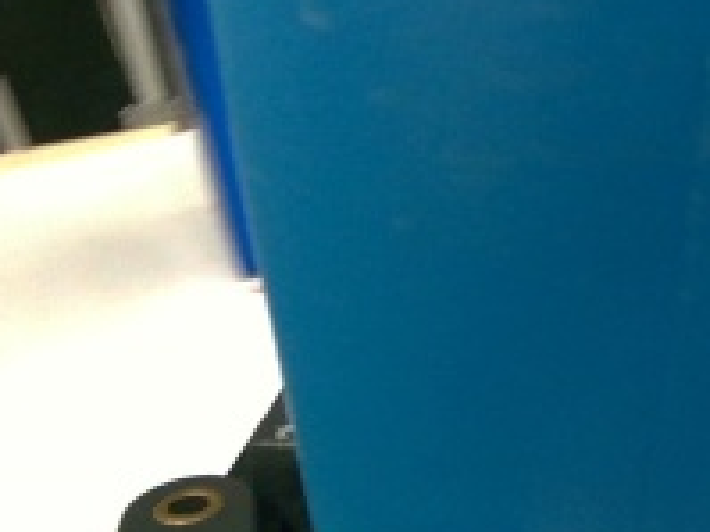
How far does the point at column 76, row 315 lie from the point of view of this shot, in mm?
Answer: 387 mm
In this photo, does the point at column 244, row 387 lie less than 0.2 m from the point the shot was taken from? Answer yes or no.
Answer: No
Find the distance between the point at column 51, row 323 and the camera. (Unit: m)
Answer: 0.385 m
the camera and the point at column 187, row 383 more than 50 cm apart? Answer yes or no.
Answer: No
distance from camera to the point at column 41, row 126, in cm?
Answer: 165.4 cm
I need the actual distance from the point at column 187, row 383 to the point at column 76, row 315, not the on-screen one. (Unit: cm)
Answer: 8.5 cm
